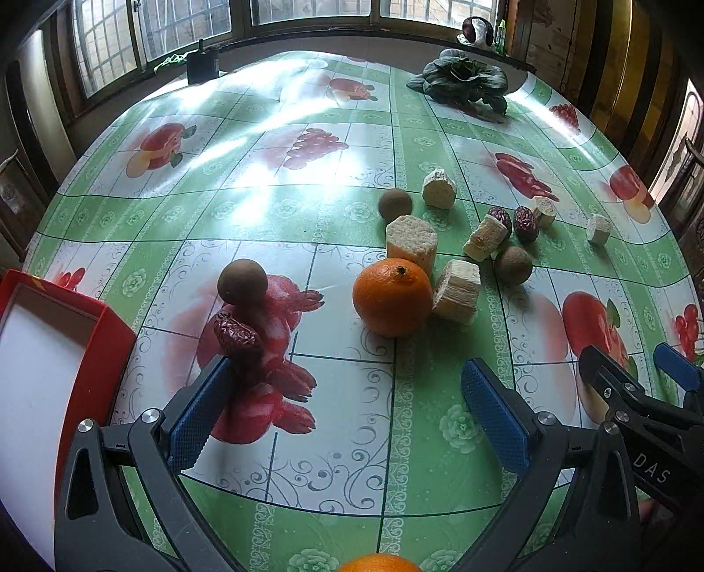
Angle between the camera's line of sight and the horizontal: 55°
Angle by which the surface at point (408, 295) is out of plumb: 42°
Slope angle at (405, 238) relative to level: 4°
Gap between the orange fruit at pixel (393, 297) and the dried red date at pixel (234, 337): 4.3 cm
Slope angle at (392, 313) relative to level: 63°
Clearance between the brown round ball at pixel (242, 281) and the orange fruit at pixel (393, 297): 4.2 cm
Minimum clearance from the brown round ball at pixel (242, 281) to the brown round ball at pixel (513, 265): 12.3 cm
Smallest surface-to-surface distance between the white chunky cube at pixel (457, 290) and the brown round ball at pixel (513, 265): 2.9 cm
